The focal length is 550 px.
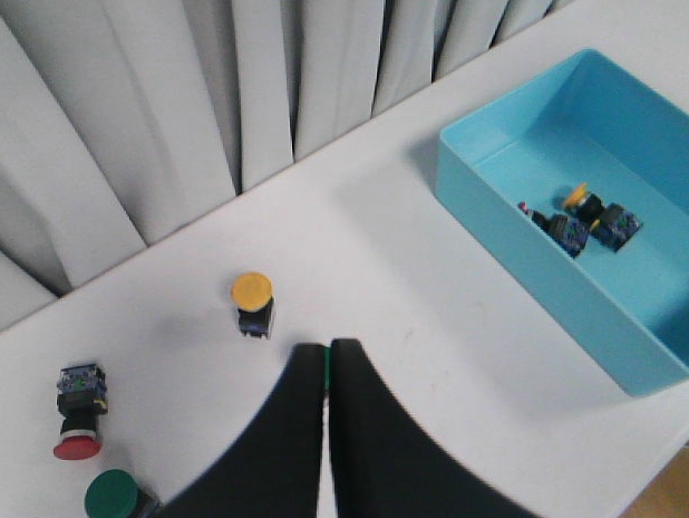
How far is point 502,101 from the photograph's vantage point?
0.588 meters

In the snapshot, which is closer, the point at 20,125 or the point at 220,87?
the point at 20,125

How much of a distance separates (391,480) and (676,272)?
63.9 centimetres

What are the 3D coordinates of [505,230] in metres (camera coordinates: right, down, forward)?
(0.163, -0.029, 0.555)

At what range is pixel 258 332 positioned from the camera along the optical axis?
0.546m

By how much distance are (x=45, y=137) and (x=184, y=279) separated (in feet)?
0.745

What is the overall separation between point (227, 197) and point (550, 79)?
0.394 meters

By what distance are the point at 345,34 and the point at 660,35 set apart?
1.781ft

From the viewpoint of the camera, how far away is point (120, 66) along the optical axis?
405 mm

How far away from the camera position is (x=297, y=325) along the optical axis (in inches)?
22.47

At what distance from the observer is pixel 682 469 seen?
1234 millimetres

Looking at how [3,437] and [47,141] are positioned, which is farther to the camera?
[3,437]

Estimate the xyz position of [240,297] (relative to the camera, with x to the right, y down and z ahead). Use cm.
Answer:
(-9.5, 3.5, 49.8)

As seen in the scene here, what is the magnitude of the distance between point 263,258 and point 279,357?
0.116 metres

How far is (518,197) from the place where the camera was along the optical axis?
0.646m

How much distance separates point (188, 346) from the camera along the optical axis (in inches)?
21.90

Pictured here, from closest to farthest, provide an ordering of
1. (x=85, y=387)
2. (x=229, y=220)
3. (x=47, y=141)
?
(x=47, y=141) < (x=85, y=387) < (x=229, y=220)

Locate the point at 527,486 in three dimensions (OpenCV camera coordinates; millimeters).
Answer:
(162, 200, 498)

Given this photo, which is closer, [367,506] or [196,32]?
[367,506]

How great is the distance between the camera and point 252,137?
1.858 feet

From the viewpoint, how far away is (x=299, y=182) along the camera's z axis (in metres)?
0.659

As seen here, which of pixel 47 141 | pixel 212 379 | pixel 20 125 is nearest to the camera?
pixel 20 125

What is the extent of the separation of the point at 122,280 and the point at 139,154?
0.159m
